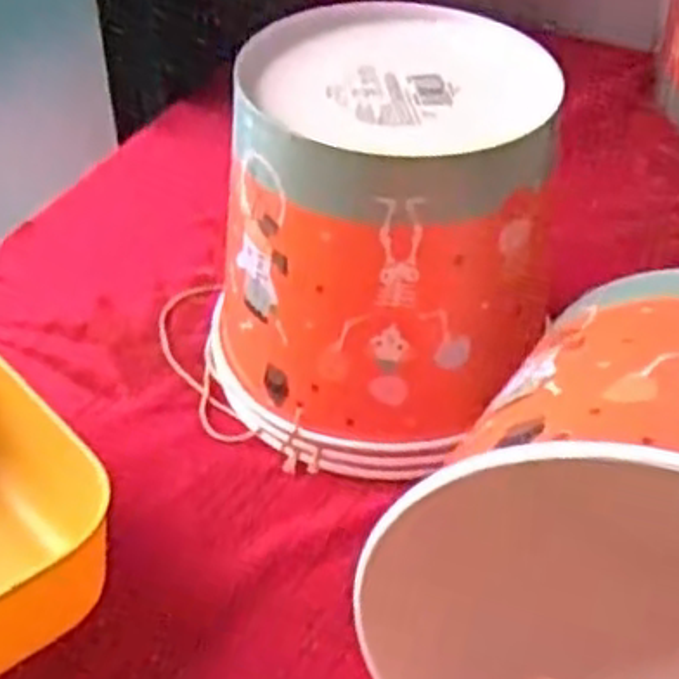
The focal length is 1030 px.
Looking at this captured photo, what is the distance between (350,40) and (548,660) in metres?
0.270

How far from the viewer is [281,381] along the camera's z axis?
17.72 inches

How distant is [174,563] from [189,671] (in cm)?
4.9

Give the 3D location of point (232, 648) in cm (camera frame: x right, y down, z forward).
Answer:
(-4.1, 11.7, 38.8)

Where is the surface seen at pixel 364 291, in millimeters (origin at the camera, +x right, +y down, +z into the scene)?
(10, -19, 405)

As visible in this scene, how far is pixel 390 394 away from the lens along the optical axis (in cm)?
43.2

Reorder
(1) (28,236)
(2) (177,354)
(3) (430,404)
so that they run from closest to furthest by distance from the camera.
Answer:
(3) (430,404) < (2) (177,354) < (1) (28,236)

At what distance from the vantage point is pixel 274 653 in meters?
0.386

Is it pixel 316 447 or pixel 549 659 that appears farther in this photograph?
pixel 316 447

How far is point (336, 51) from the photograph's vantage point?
1.469 ft

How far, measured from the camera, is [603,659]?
0.353m

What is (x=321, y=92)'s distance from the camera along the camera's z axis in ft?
1.396

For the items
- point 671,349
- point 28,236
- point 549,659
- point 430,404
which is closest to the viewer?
point 671,349

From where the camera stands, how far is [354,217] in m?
0.389

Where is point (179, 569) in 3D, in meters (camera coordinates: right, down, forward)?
(-0.064, 0.092, 0.412)

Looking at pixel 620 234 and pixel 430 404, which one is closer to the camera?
pixel 430 404

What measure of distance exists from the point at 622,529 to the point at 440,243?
0.125m

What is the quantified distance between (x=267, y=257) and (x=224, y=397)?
0.308ft

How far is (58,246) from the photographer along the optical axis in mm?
592

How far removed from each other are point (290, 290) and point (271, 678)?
0.151 m

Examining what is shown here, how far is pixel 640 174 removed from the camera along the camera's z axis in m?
0.647

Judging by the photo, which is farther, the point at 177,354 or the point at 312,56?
the point at 177,354

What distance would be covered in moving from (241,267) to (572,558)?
18.3cm
